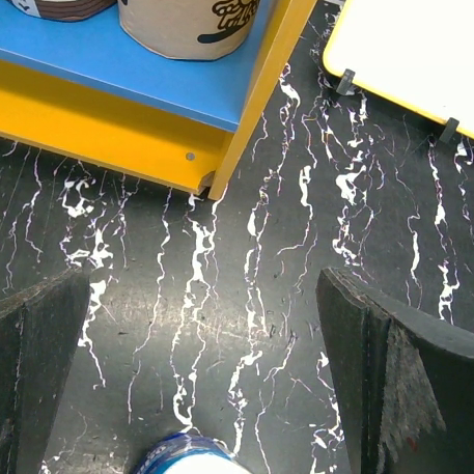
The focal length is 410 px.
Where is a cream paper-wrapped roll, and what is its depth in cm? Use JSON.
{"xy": [184, 17], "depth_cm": 27.1}
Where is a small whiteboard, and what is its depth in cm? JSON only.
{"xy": [459, 48], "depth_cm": 49.2}
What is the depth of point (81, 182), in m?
0.42
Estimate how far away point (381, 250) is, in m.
0.46
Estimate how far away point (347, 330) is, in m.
0.12
